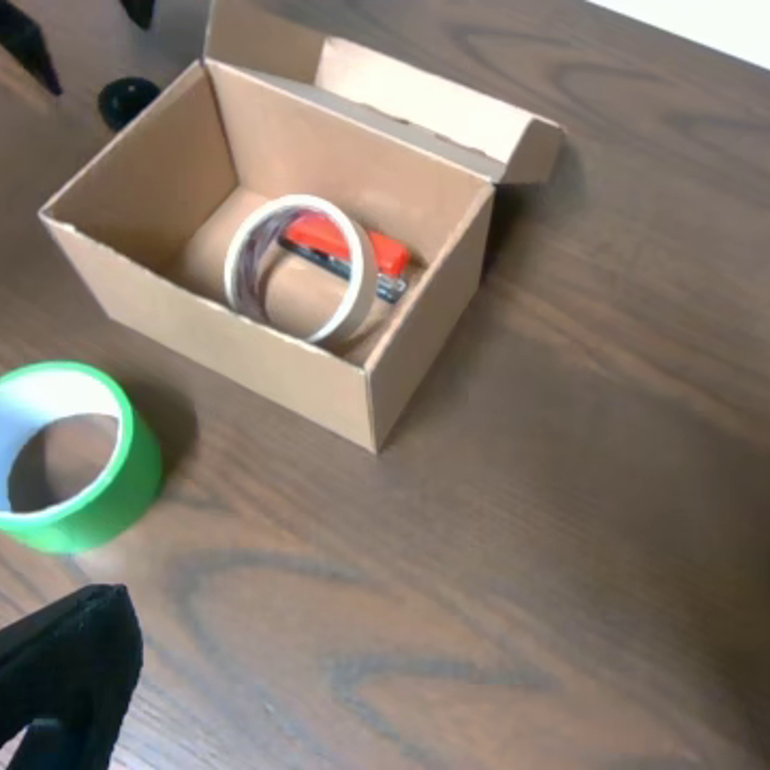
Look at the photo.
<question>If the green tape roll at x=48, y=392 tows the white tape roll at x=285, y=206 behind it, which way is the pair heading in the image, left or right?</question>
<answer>left</answer>
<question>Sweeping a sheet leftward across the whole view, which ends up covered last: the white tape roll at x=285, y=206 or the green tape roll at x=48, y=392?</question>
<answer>the green tape roll</answer>
